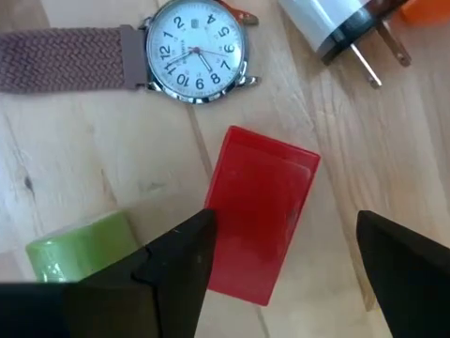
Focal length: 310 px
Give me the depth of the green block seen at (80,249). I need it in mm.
About 102 millimetres.
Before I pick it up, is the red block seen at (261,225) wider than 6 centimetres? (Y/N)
N.
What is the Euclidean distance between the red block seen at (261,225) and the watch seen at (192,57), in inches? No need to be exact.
About 3 inches.
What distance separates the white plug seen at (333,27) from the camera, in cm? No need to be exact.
About 9 centimetres.
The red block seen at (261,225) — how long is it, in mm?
About 60 millimetres.
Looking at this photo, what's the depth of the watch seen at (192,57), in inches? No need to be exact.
About 4 inches.
